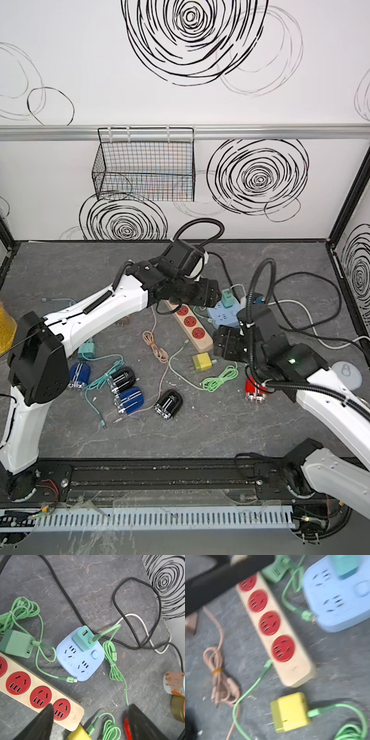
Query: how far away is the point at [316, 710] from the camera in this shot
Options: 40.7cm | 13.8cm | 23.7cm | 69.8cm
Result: 23.7cm
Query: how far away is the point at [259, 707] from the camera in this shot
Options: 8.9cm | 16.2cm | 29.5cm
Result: 29.5cm
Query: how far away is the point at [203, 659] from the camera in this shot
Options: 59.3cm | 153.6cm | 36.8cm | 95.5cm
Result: 36.8cm
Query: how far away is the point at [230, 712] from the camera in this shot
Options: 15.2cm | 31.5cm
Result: 31.5cm
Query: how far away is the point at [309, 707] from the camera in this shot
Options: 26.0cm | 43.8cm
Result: 26.0cm
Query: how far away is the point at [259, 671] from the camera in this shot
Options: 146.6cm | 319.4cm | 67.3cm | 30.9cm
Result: 30.9cm
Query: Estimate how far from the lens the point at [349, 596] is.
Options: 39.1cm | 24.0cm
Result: 24.0cm
